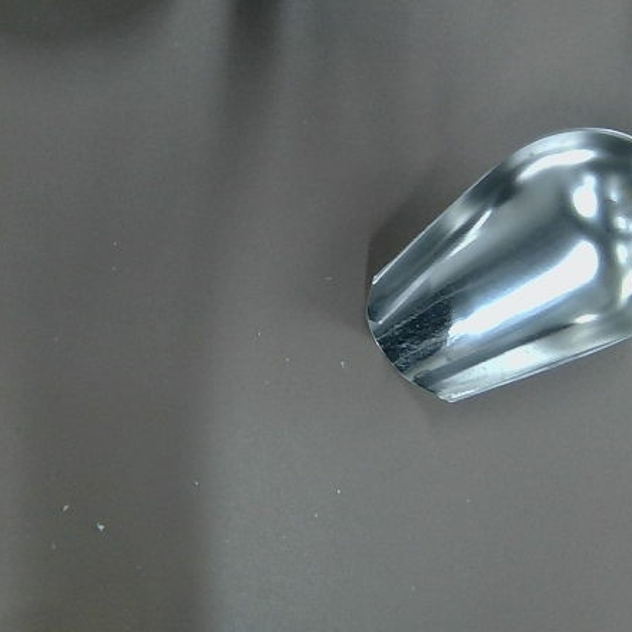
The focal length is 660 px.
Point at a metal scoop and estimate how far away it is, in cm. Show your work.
Position in the image: (563, 252)
Endpoints: (533, 143), (611, 344)
Apparent span = sqrt((611 - 533)^2 + (344 - 143)^2) = 216 px
Actual span ≈ 9.8 cm
Depth = focal length * actual span / apparent span = 660 * 9.8 / 216 = 29.9 cm
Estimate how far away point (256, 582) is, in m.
0.324
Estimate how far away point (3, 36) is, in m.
0.317
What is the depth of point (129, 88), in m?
0.319
